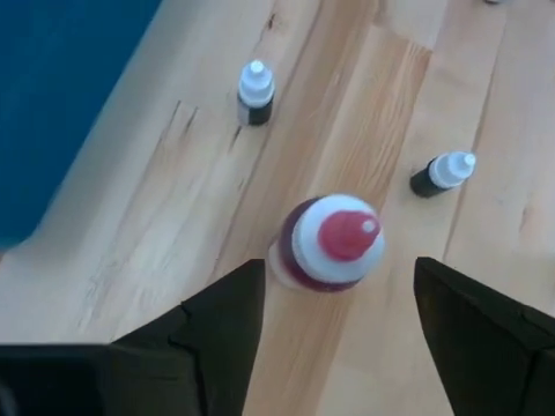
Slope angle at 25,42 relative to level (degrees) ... 1
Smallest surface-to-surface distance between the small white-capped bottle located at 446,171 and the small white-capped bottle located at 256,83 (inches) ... 3.5
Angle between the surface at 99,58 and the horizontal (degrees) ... 82
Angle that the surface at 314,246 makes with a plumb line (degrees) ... 46
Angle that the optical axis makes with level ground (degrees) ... 78
